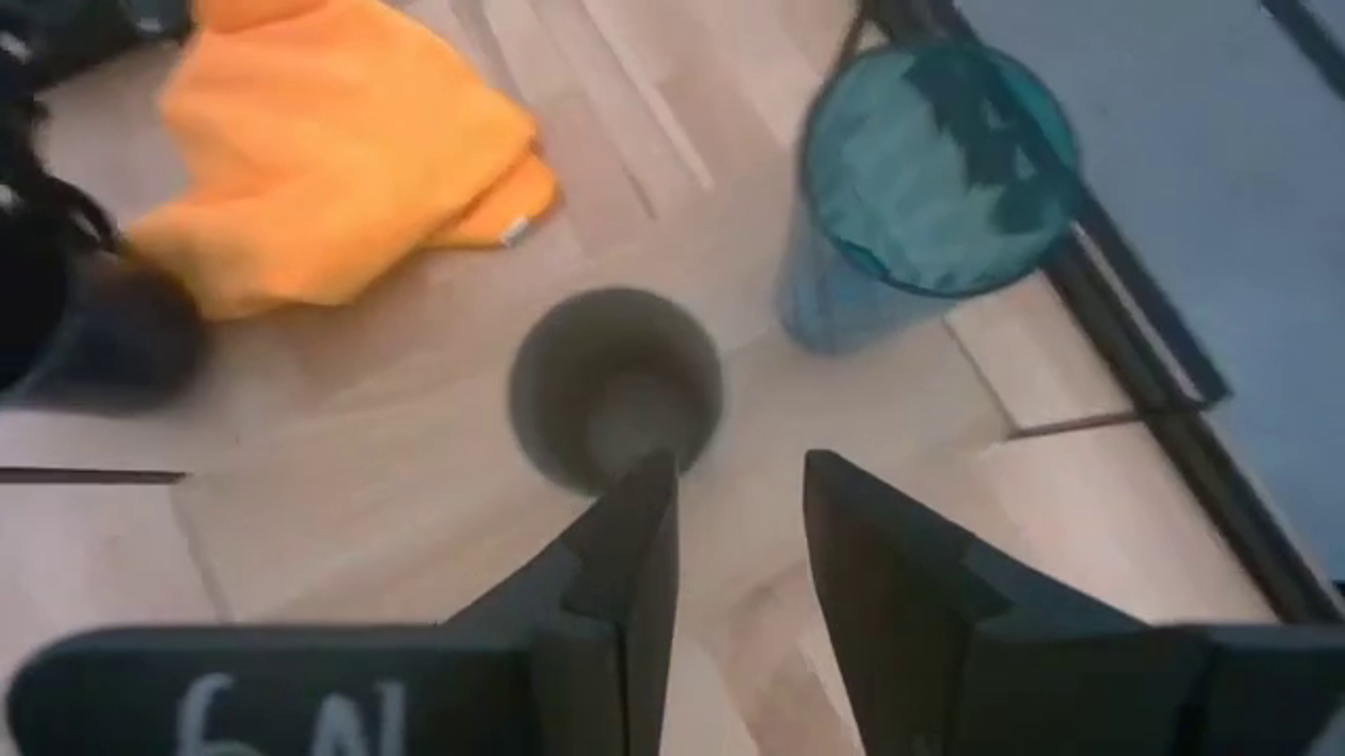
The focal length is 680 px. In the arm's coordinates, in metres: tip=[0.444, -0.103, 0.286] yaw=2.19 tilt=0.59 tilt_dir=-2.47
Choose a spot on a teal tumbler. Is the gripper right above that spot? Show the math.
Teal tumbler: pixel (925, 177)
Going straight down, the gripper lands at: (708, 521)
Offset right in the image ≈ 0.089 m
Offset up in the image ≈ 0.138 m
Image right, in the arm's axes = (cos(yaw), sin(yaw)) = (cos(2.19), sin(2.19)) = (-0.580, 0.814)
Image up, in the arm's axes = (-sin(yaw), cos(yaw)) = (-0.814, -0.580)
Move = offset right × image right + offset up × image up = 0.089 × (-0.580, 0.814) + 0.138 × (-0.814, -0.580) = (-0.164, -0.008) m
Target = tip + move = (0.444, -0.103) + (-0.164, -0.008) = (0.280, -0.111) m
Distance to move = √((-0.164)² + (-0.008)²) = 0.164 m
Lined up (within 0.02 m)? 0.164 ≥ 0.02, so no
